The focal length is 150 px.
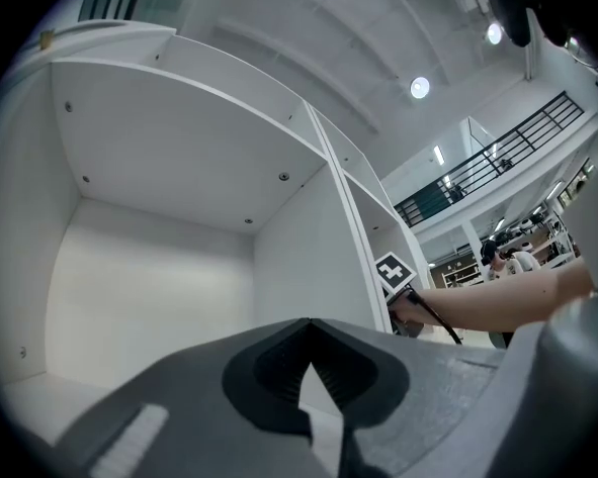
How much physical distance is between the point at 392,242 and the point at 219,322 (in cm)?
43.4

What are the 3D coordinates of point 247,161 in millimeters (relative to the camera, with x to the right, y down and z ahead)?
(-67, -100, 181)

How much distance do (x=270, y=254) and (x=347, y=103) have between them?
152.39 inches

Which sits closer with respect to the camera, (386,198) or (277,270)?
(277,270)

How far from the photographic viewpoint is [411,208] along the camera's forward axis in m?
3.459

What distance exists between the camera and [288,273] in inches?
8.36

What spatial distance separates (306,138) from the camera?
0.256 meters

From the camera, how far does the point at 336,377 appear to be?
0.071m

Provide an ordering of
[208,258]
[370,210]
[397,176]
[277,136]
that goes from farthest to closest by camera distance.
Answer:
[397,176] > [370,210] > [208,258] > [277,136]

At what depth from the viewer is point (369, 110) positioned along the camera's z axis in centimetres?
263.1

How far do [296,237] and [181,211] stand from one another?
0.712 ft

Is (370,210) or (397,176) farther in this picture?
(397,176)

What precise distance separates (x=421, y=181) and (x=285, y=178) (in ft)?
15.270

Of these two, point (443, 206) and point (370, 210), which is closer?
point (370, 210)

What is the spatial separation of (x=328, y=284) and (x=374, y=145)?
438.9 cm

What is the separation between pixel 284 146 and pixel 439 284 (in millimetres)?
5780

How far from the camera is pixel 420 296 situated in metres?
0.191

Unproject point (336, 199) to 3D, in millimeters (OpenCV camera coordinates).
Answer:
(43, -46, 170)

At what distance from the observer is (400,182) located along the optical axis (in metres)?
3.684

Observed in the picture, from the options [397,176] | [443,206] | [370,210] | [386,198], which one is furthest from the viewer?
[397,176]

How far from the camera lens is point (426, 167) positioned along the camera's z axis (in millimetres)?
3127

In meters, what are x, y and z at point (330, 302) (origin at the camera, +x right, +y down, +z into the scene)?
(0.032, 0.065, 0.147)

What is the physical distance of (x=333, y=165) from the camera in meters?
0.200
